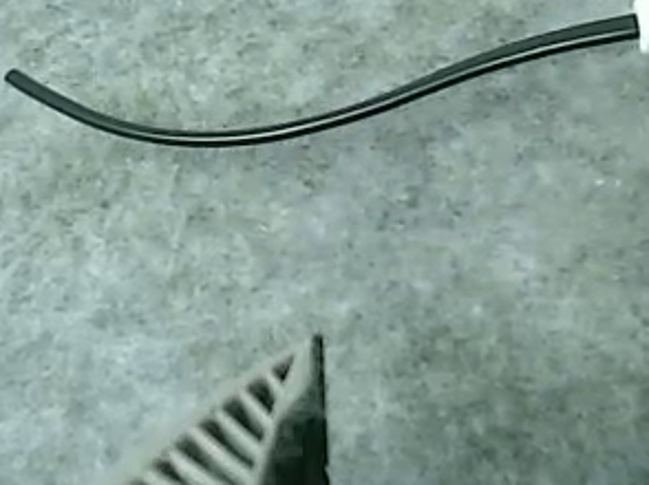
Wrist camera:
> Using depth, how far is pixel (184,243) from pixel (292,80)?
It's about 4.1 cm.
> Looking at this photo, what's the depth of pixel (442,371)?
17.2 cm or so.
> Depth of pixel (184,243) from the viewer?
It's roughly 19.7 cm from the lens.
